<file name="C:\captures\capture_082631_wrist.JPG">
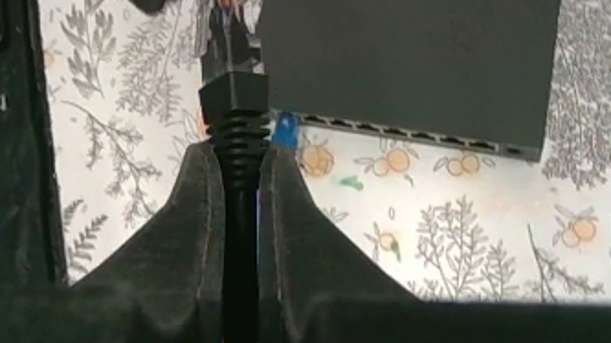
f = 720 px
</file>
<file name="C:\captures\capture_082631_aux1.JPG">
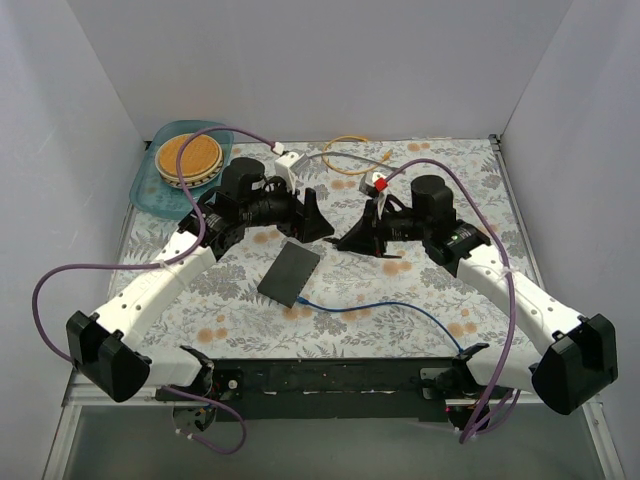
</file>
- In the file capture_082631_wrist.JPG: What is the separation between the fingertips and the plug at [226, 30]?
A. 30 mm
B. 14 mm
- A
